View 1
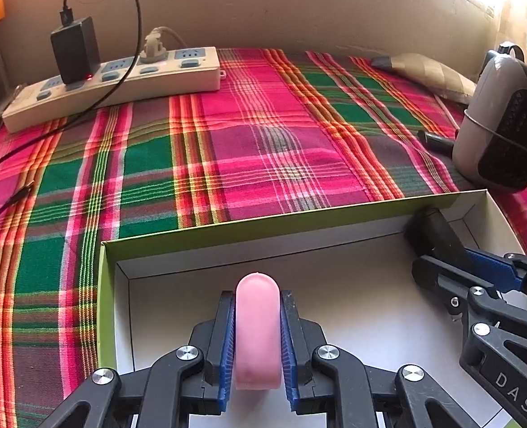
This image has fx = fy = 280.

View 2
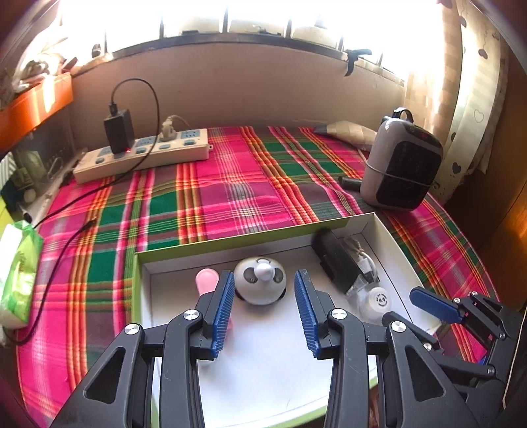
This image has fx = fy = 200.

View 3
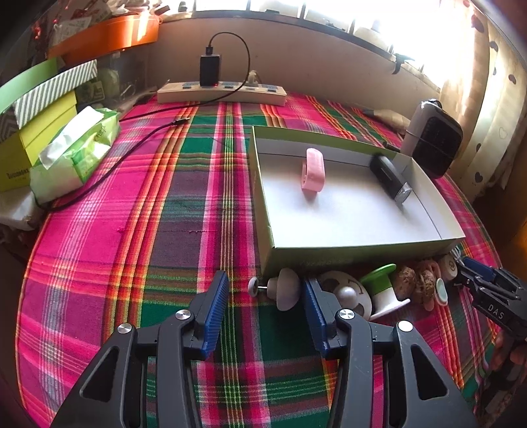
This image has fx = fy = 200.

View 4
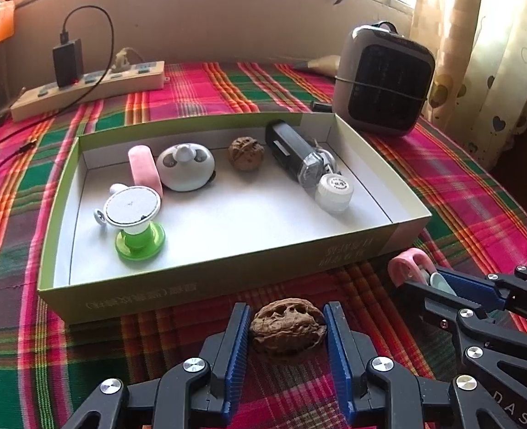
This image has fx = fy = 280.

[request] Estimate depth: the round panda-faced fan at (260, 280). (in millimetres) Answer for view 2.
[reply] In camera coordinates, the round panda-faced fan at (260, 280) has a depth of 154 millimetres.
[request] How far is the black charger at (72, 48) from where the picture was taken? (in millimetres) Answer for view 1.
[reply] The black charger at (72, 48) appears at a camera distance of 190 millimetres.
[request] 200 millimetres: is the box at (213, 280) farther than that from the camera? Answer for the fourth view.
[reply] No.
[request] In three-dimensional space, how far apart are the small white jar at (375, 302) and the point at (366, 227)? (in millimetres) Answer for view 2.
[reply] In the real scene, the small white jar at (375, 302) and the point at (366, 227) are separated by 95 millimetres, point to point.
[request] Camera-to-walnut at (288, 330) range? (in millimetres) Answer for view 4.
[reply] Judging by eye, the walnut at (288, 330) is 97 millimetres from the camera.
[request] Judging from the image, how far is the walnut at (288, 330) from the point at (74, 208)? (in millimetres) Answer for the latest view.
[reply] The vector from the walnut at (288, 330) to the point at (74, 208) has a length of 171 millimetres.
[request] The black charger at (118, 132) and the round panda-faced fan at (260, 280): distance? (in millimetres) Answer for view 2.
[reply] A straight line from the black charger at (118, 132) to the round panda-faced fan at (260, 280) would be 306 millimetres long.
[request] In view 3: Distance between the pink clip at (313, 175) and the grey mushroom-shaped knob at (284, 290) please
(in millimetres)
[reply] The direct distance between the pink clip at (313, 175) and the grey mushroom-shaped knob at (284, 290) works out to 111 millimetres.
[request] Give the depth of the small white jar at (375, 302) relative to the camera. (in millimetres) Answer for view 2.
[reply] The z-distance from the camera to the small white jar at (375, 302) is 150 millimetres.
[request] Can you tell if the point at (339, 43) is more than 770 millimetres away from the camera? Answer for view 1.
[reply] No.
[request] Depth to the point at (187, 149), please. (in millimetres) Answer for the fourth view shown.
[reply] The distance from the camera to the point at (187, 149) comes out to 202 millimetres.
